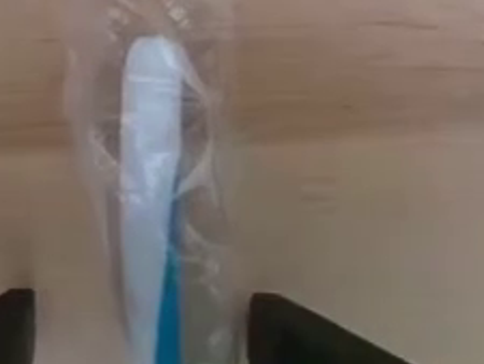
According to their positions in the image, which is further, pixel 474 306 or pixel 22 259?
pixel 474 306

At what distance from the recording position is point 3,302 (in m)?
0.09

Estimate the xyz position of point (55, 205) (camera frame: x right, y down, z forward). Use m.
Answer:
(-0.027, 0.003, 0.099)

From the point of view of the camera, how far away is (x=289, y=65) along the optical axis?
103 millimetres

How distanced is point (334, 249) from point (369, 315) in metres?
0.01

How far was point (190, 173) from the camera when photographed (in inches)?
4.04

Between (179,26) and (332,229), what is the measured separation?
0.128 ft

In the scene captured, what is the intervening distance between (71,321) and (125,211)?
2.0cm

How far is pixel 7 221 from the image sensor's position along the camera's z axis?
98 mm

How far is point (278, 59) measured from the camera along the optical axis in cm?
10.2

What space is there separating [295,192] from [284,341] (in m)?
0.02

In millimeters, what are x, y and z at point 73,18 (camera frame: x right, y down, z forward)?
(-23, -22, 93)

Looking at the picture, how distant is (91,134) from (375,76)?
4.2 centimetres

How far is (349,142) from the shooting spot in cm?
10.8

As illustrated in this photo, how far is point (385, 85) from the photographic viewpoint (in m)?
0.11

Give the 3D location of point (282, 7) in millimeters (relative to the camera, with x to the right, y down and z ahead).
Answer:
(5, -24, 100)

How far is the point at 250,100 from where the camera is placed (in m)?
0.10

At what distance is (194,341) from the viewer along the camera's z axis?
11.0cm

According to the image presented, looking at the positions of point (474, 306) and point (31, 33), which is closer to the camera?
point (31, 33)

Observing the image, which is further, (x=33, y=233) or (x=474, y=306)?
(x=474, y=306)
